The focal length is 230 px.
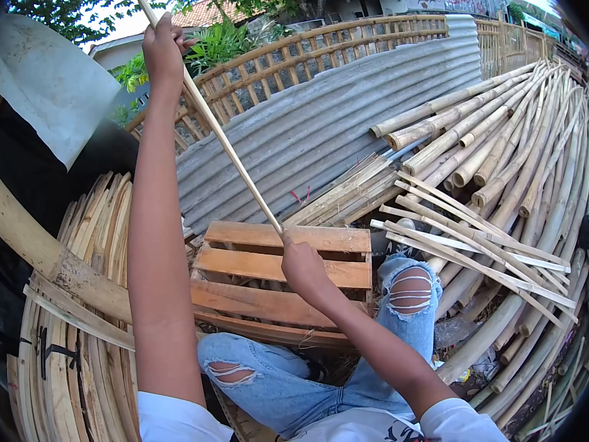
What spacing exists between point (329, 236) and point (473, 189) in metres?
0.73

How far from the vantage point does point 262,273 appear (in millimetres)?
700

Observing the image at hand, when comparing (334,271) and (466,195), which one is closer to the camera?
(334,271)

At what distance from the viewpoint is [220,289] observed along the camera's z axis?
0.65 meters

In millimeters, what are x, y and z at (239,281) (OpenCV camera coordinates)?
(-265, 296, 1059)

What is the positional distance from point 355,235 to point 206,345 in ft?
1.81

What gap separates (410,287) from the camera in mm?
398

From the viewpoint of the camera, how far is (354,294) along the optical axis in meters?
0.94

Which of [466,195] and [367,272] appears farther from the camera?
[466,195]

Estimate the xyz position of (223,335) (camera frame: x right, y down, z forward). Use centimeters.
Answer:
(-17.2, 28.7, 49.2)

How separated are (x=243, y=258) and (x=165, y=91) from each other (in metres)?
0.60

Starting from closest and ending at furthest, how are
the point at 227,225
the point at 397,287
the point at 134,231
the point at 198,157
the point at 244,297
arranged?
the point at 134,231 → the point at 397,287 → the point at 244,297 → the point at 227,225 → the point at 198,157

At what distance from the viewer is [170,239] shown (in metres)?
0.21

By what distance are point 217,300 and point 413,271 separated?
544 mm

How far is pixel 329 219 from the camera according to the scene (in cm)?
99.7

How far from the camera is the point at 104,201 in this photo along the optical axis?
0.72 meters

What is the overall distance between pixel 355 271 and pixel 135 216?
0.60 m

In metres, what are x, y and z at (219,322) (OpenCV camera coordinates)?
(-0.222, 0.308, 0.609)

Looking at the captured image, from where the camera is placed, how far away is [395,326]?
396mm

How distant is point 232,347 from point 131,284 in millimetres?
386

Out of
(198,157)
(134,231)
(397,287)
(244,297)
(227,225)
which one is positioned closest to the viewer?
(134,231)

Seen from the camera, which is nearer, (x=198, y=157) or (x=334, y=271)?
(x=334, y=271)

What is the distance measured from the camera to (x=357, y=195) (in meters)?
0.96
